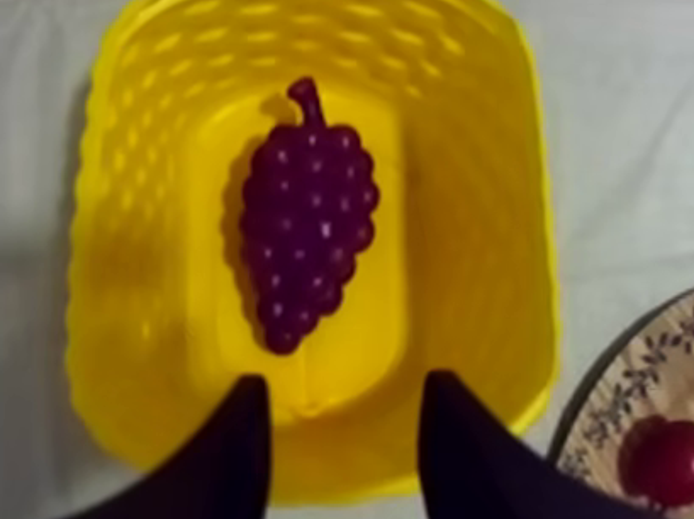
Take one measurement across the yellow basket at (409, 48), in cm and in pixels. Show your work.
Actual size ~ 19.1 cm
Edge pixels: (72, 228), (550, 228)
Size in pixels = 550 - 72 = 478 px
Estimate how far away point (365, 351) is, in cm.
35.1
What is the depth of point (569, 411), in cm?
35.4
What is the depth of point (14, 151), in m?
0.365
